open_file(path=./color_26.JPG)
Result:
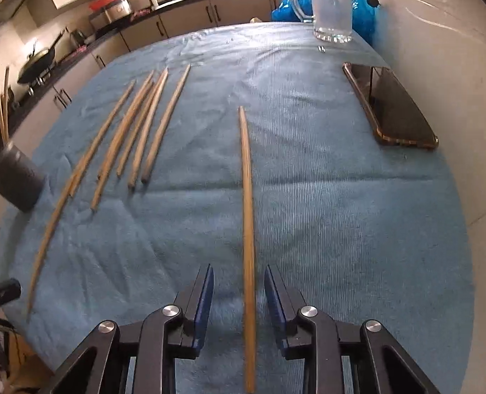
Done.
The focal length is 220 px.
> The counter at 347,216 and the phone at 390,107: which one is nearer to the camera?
the counter
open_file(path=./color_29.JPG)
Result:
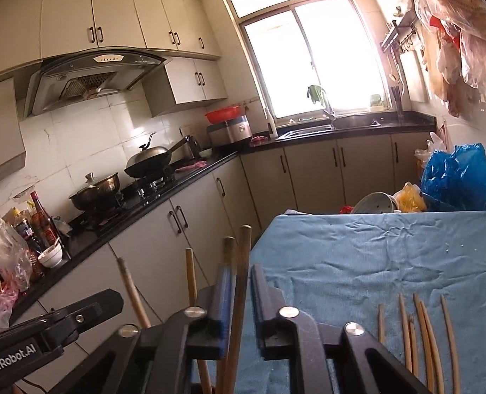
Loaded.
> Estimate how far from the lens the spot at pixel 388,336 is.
around 19.0 cm
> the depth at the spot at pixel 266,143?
around 151.4 cm
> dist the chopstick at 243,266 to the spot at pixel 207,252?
around 119.3 cm
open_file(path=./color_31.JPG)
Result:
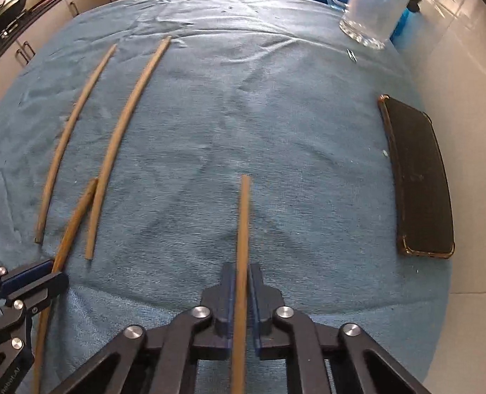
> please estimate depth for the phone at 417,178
around 14.8 cm
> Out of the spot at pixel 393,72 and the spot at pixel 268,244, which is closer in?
the spot at pixel 268,244
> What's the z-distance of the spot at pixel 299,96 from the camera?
around 17.3 cm
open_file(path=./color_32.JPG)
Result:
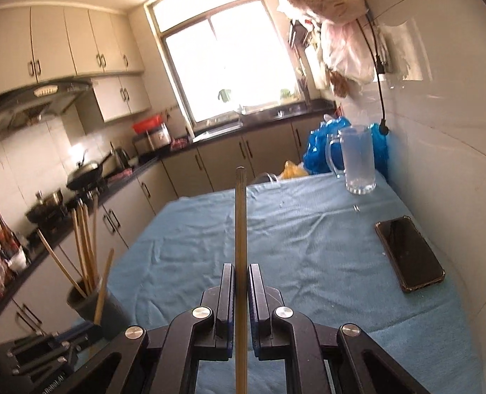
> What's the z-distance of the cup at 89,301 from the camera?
around 24.0 cm
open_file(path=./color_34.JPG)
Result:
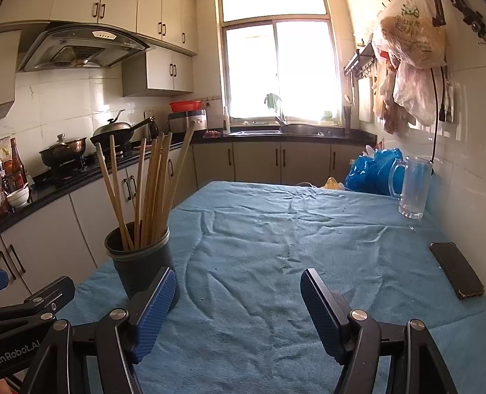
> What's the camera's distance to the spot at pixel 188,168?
around 173.2 cm
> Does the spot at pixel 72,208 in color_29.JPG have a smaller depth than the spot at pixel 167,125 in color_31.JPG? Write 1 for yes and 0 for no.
0
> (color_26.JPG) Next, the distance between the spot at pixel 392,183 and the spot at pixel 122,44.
around 186.3 cm
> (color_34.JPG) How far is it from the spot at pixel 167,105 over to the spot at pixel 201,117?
around 72.9 cm
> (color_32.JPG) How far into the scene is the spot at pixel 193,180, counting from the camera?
around 180.5 cm
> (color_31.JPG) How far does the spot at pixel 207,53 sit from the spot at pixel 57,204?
around 20.2 cm
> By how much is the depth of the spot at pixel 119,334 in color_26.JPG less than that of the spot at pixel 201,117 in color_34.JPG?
168.4 cm
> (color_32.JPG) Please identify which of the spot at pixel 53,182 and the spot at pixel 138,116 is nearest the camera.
the spot at pixel 53,182
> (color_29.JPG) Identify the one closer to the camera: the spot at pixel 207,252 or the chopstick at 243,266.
the chopstick at 243,266
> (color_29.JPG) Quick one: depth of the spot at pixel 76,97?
around 97.8 cm
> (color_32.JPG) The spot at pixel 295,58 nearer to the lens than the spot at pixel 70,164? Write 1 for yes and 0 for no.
0
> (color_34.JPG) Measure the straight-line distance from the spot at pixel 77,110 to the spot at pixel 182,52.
around 120.3 cm
